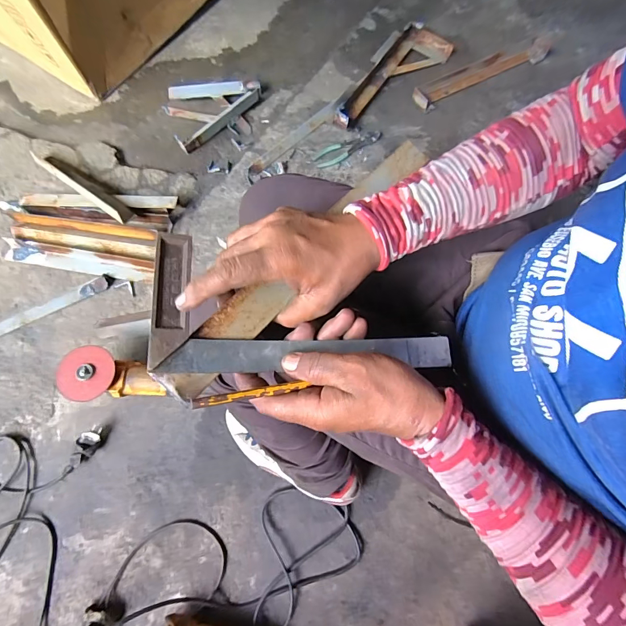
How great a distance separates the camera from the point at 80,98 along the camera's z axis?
1.071 m

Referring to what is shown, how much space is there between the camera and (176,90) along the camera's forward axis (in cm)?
102.4

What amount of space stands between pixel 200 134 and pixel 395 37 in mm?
667

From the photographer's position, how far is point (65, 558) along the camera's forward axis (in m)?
0.667

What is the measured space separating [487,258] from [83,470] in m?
0.792

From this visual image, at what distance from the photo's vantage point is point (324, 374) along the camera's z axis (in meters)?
0.274

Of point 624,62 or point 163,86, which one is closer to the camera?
point 624,62

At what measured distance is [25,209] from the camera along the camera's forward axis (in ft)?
2.945

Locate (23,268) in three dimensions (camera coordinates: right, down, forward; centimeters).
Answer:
(-67.5, -10.4, 86.4)

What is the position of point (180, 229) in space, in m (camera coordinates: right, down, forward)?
(-0.316, -0.201, 0.889)

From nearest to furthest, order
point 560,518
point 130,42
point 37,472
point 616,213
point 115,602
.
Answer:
point 616,213 < point 560,518 < point 115,602 < point 37,472 < point 130,42

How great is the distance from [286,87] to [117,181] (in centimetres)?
54.4

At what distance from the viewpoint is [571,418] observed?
25.1 centimetres

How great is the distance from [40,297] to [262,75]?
85.8 centimetres

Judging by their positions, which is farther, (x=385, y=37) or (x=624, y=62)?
(x=385, y=37)

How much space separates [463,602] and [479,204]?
70.4 centimetres

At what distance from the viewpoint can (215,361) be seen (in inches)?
11.21

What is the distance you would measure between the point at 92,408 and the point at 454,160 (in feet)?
2.591

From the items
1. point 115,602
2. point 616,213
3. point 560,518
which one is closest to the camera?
point 616,213

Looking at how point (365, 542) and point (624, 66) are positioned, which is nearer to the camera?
point (624, 66)

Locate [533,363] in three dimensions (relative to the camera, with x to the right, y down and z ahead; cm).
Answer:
(16.2, 3.7, 27.3)

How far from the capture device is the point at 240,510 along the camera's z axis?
0.695 metres

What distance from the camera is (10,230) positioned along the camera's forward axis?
88.8cm
